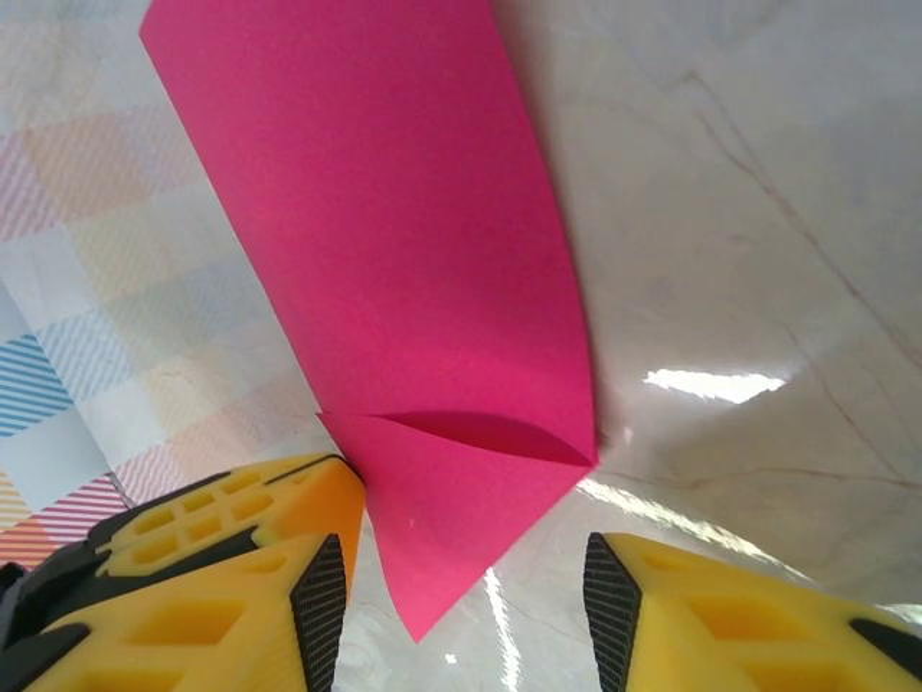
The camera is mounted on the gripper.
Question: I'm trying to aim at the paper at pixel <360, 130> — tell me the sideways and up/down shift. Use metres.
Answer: Left 0.018 m, up 0.063 m

